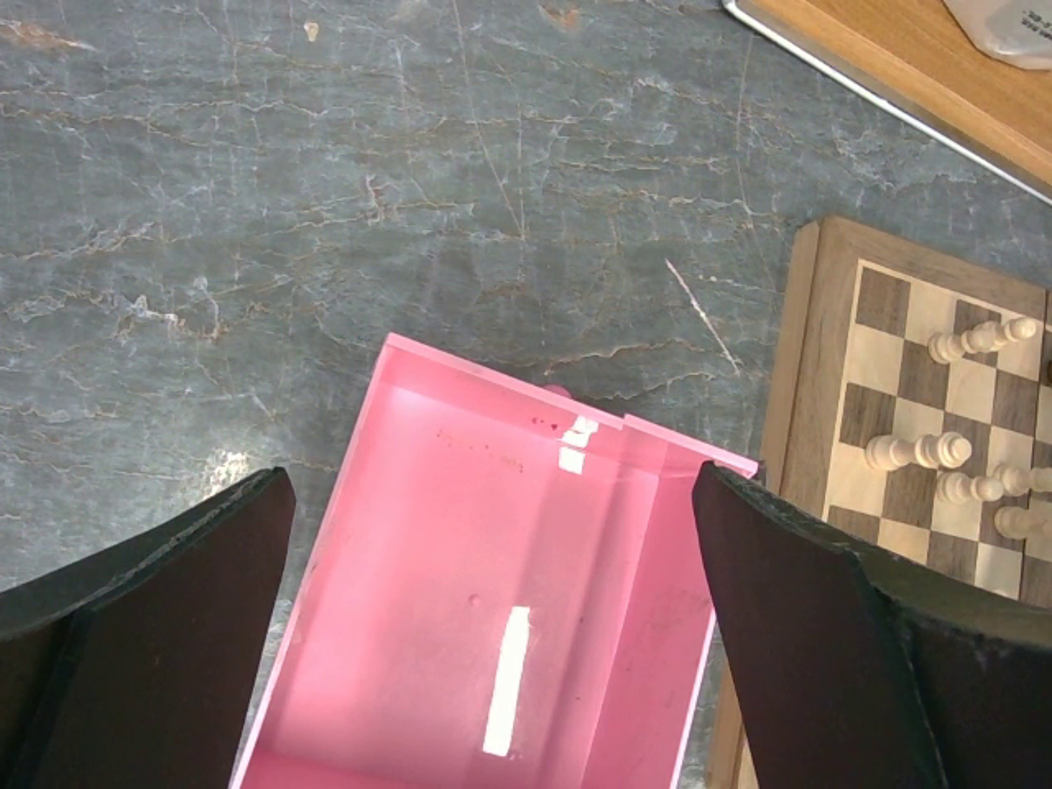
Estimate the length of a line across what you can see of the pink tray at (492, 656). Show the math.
Actual size ≈ 16.1 cm
Edges: (312, 558), (698, 689)
Apparent size = √((698 − 312)² + (689 − 558)²) = 408 px
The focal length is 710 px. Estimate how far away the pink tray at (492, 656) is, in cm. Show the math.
Depth = focal length × actual size / apparent size = 710 × 16.1 / 408 = 28.0 cm
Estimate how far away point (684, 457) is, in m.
0.283
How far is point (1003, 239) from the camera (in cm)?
41.8
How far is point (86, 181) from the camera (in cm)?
29.4
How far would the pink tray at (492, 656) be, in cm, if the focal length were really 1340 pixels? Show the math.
Depth = focal length × actual size / apparent size = 1340 × 16.1 / 408 = 52.9 cm
